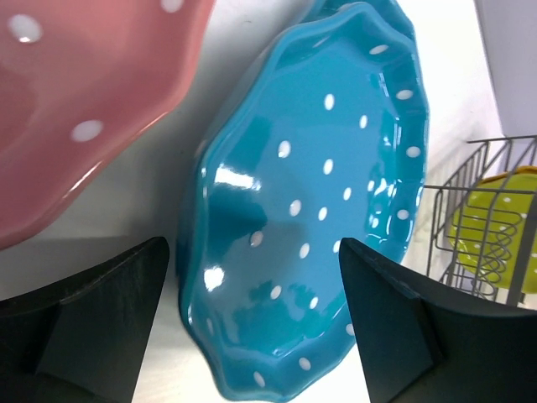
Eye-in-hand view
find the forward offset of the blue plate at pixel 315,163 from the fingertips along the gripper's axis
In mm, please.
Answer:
Still 58 mm.
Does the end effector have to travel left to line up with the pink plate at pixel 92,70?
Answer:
yes
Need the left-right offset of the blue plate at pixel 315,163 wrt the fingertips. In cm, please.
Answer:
Should be 3.4 cm right.
